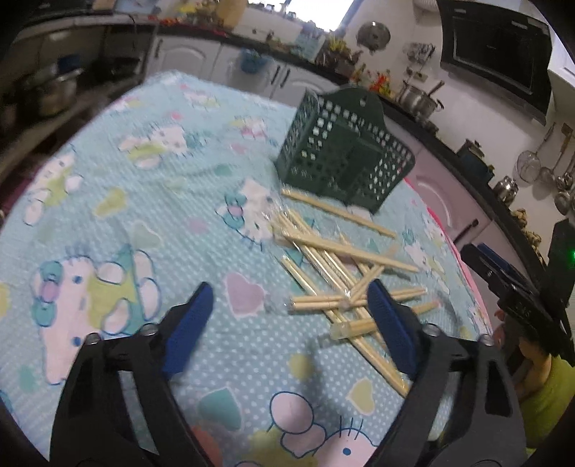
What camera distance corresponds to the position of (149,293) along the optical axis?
0.125 metres

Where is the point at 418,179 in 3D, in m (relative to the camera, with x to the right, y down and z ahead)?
(0.478, -0.180, 0.688)

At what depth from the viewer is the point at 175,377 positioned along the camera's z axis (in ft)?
0.317

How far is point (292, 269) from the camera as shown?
191mm

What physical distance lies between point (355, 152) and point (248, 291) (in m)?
0.211

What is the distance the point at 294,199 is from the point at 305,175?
0.038m

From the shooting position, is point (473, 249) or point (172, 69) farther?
point (172, 69)

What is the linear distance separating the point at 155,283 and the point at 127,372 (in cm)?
6.7

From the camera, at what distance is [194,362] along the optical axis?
10.9cm

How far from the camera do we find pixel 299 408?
11.1 centimetres

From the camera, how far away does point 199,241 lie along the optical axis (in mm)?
173

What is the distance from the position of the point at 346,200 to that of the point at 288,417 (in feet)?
0.935

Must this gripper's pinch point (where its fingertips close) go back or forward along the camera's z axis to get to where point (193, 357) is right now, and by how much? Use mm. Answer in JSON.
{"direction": "back", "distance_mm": 20}

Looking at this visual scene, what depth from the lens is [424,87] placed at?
1.181m

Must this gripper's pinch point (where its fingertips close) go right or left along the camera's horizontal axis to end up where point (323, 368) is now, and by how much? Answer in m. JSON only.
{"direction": "right", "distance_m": 0.028}

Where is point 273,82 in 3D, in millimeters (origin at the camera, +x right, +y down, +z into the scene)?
(-84, -893, 1131)

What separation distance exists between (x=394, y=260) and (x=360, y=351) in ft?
0.437

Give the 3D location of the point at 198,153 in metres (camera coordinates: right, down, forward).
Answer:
(-0.112, -0.096, 0.256)

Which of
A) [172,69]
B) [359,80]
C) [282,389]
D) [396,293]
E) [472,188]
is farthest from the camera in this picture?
[359,80]

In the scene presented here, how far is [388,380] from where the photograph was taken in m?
0.146

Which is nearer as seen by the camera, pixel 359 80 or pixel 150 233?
pixel 150 233

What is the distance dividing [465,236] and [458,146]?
872mm

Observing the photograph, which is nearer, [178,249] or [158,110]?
[178,249]

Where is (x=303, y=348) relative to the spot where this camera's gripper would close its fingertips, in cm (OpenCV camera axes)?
(1.3, 5.3, 1.6)

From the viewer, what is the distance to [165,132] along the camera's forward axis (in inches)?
10.25

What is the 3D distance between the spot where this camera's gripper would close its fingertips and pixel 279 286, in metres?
0.048

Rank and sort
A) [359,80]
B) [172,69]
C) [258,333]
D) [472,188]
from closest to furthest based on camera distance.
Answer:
[258,333] < [472,188] < [172,69] < [359,80]
